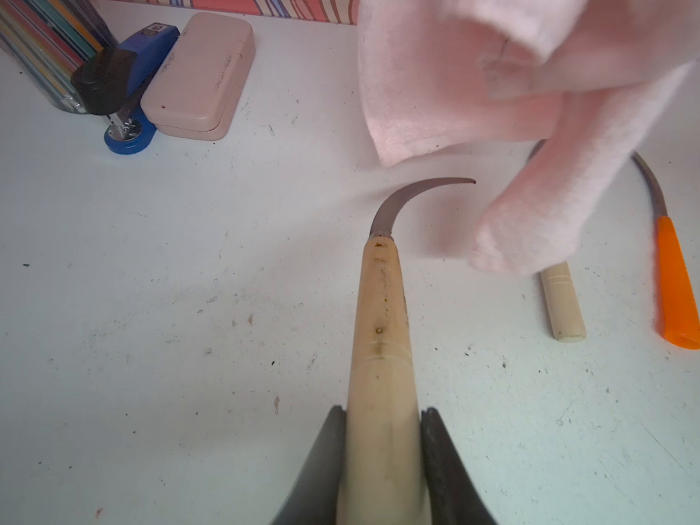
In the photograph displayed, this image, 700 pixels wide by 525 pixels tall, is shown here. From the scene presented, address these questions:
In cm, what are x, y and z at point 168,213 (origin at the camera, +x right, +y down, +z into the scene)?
(-15.9, -4.1, 27.8)

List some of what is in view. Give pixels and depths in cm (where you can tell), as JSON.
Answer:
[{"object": "pale-wood-handled sickle", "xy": [381, 296]}, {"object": "scuffed white tabletop", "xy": [137, 318], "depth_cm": 23.9}]

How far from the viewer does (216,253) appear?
264mm

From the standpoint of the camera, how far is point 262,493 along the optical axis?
19.6 centimetres

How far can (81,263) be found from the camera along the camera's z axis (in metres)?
0.256

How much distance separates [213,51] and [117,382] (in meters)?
0.310

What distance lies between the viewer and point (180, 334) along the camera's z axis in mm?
235

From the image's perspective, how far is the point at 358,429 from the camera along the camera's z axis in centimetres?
8.4

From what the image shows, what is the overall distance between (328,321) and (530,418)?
0.570ft

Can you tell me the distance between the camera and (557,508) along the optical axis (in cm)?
19.5

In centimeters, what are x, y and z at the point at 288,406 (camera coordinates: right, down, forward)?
(-4.3, 9.6, 21.7)

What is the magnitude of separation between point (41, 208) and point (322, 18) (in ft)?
1.360

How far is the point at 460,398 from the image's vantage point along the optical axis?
0.222 m

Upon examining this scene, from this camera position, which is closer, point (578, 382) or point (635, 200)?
point (578, 382)

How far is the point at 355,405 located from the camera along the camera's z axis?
9.1 centimetres

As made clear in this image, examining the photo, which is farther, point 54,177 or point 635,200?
point 635,200

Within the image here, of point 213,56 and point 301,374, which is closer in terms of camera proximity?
point 301,374

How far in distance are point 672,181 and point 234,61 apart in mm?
548
